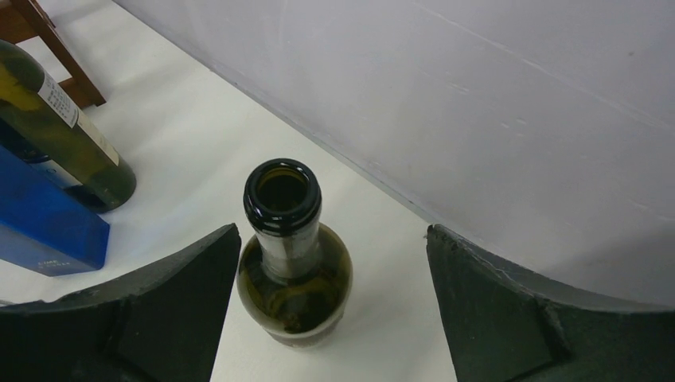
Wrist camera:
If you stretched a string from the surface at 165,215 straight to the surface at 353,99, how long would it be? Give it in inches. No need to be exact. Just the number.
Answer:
11
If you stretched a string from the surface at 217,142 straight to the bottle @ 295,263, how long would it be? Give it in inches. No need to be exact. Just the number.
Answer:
15
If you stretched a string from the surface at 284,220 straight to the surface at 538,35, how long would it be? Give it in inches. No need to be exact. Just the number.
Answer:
9
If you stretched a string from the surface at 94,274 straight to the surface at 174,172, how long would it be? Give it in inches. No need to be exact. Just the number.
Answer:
6
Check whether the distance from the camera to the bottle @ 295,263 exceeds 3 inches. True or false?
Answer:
true
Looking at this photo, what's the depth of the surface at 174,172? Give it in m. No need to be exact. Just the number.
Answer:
0.46
